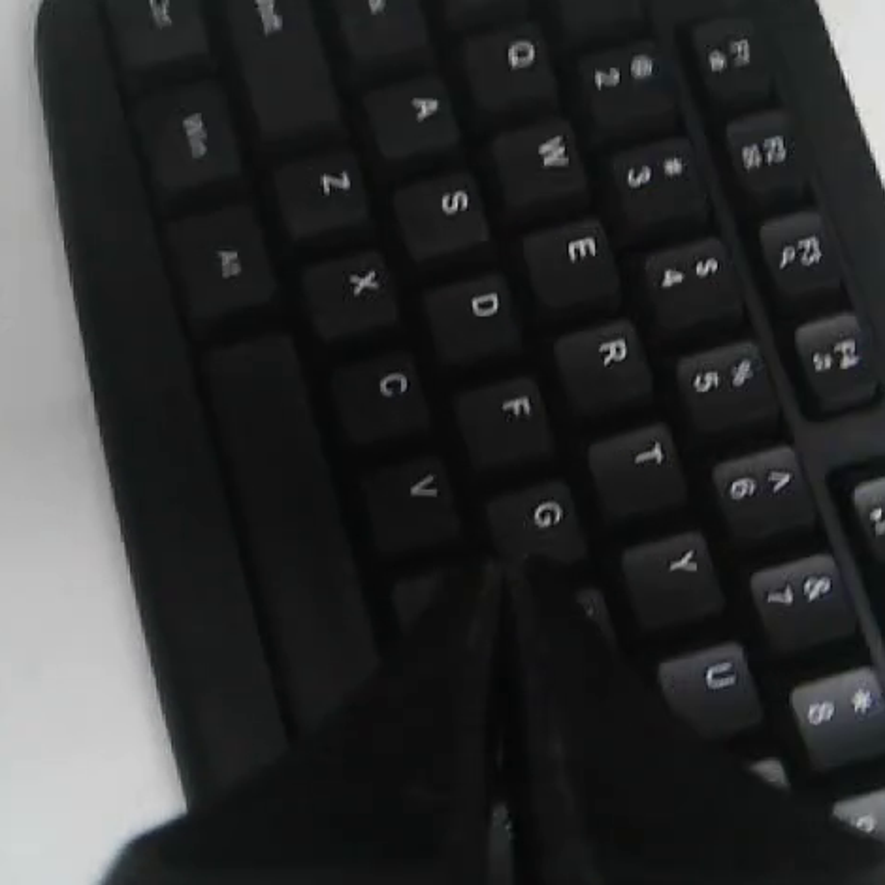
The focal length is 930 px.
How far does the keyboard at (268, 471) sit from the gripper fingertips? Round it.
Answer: about 0.06 meters
